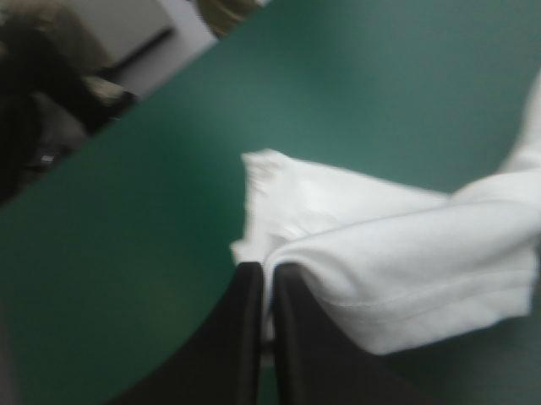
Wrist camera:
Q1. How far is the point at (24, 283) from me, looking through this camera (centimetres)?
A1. The depth is 61.7 cm.

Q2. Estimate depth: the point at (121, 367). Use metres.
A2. Estimated at 0.503 m.

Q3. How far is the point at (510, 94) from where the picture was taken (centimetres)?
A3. 47.8 cm, roughly.

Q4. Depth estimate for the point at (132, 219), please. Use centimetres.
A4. Approximately 60.0 cm.

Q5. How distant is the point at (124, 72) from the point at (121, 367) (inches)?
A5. I get 75.0 in.

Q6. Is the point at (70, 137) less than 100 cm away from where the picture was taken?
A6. no

